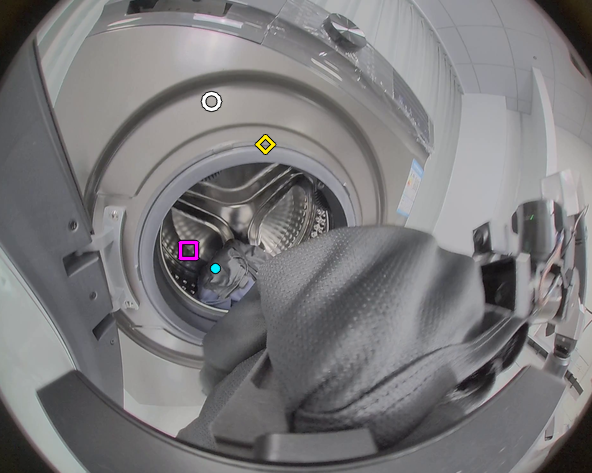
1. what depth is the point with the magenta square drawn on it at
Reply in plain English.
The point with the magenta square drawn on it sits about 43.1 centimeters away.
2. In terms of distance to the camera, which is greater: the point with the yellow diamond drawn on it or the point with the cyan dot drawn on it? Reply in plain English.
Probably the point with the cyan dot drawn on it.
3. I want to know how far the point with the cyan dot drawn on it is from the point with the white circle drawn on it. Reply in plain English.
About 33.4 centimeters apart.
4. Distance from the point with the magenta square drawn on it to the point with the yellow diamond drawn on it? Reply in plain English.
That's roughly 41.5 centimeters.
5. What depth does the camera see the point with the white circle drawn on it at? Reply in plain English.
It's 11.9 centimeters away.
